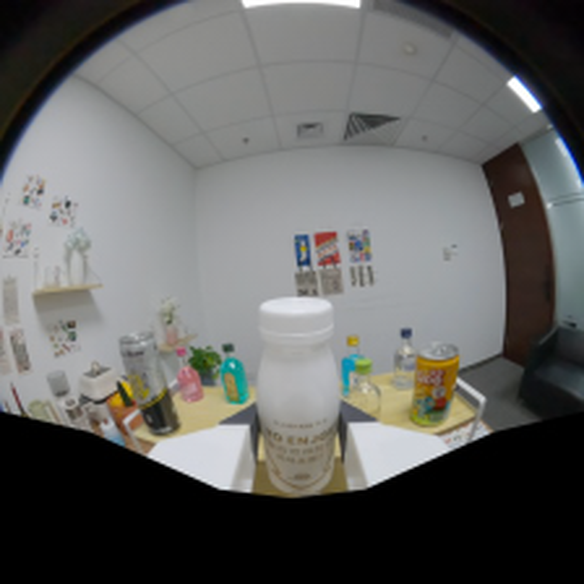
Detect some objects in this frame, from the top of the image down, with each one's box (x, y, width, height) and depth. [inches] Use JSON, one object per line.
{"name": "white flower vase", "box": [164, 323, 16, 24], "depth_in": 53.9}
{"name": "clear bottle with blue cap", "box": [391, 328, 26, 60], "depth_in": 11.9}
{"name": "black and silver can", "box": [120, 331, 60, 104], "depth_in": 8.6}
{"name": "yellow beverage can", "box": [409, 342, 50, 83], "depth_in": 7.7}
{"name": "teal glass bottle", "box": [219, 344, 29, 60], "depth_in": 13.0}
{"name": "pink glass bottle", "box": [177, 347, 26, 55], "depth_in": 13.3}
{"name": "green potted plant", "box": [188, 347, 34, 39], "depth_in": 55.1}
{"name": "clear bottle with green cap", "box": [347, 357, 34, 60], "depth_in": 8.6}

